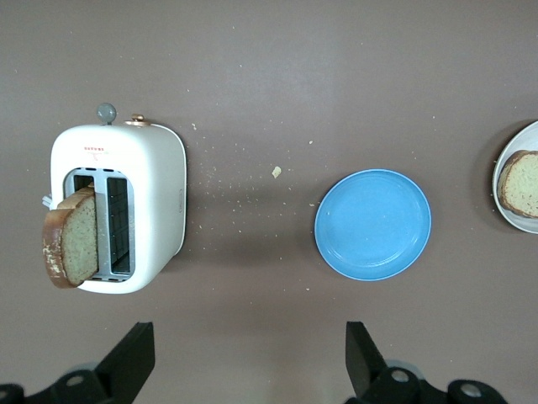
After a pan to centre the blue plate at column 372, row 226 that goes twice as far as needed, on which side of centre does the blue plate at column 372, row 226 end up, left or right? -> Left.
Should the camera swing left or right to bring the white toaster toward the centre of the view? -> Left.
